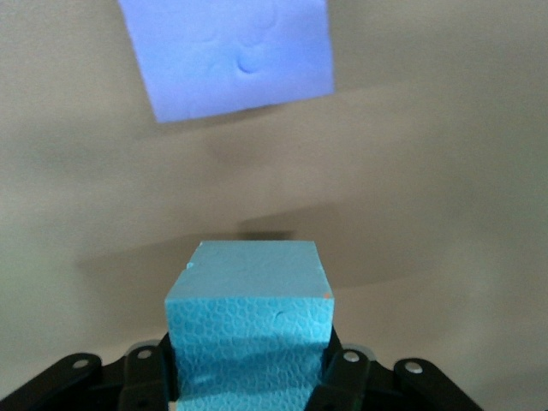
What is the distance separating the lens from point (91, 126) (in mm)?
165

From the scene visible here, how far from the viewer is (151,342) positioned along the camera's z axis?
0.135m

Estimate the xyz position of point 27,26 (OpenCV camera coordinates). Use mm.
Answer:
(-107, -78, 142)

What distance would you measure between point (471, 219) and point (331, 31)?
0.496 ft

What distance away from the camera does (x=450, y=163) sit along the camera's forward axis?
7.69 inches

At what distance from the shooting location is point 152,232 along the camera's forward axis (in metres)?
0.200

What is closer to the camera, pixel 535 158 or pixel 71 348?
pixel 535 158

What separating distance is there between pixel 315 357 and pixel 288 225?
3.84 inches

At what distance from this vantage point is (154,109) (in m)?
0.109

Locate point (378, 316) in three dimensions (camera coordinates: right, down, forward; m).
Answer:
(0.079, 0.083, 0.258)

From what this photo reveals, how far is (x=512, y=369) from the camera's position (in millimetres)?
315

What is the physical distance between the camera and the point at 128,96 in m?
0.160

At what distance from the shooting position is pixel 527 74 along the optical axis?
17.3 centimetres

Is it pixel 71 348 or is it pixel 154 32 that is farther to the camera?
pixel 71 348

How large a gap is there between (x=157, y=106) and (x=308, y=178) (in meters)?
0.102

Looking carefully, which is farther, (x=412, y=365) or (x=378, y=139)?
(x=378, y=139)

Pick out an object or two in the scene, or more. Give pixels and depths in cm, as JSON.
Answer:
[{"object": "light blue block", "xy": [249, 317], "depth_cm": 11.4}, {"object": "purple block", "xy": [226, 55], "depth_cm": 10.3}]

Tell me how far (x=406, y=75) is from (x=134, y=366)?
17.4cm
